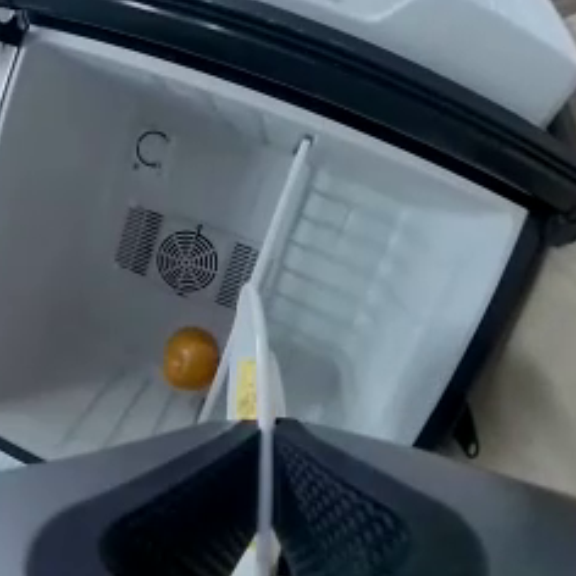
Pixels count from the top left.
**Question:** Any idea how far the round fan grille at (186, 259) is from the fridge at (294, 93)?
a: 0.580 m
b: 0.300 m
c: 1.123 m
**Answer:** b

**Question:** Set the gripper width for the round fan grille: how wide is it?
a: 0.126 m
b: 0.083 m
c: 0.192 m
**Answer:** b

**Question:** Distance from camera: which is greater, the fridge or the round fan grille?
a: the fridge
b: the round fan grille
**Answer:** b

